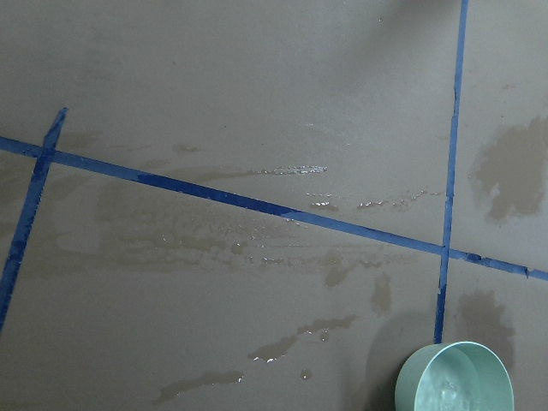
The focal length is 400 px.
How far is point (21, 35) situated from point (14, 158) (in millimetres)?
101

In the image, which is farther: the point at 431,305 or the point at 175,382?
the point at 431,305

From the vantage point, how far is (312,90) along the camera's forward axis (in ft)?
1.318

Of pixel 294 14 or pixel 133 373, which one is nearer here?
pixel 133 373

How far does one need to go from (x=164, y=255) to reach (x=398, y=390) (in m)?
0.253

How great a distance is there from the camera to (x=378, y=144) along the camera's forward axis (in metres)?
0.422

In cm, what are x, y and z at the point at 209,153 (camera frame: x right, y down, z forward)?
(-5.8, -4.8, 35.6)

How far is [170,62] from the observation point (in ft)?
1.162

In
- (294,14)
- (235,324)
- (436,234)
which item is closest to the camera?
(235,324)

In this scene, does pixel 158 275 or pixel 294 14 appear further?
pixel 294 14

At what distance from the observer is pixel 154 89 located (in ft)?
1.137

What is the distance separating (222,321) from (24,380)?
5.88 inches

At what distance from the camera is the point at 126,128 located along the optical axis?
334mm

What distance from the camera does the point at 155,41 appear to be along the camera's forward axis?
1.154 ft

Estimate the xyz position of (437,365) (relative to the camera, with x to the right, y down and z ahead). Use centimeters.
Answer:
(16.4, 15.9, 40.1)

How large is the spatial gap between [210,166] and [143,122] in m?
0.067

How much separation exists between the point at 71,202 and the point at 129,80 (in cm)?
11.3

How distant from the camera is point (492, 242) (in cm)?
46.0

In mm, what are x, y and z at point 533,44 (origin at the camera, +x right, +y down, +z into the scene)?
(348, -220, 532)

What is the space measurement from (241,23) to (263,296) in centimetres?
25.9

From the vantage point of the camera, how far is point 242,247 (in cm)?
35.6

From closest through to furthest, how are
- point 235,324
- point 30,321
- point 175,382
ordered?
point 30,321 < point 175,382 < point 235,324

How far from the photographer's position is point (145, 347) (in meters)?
0.318
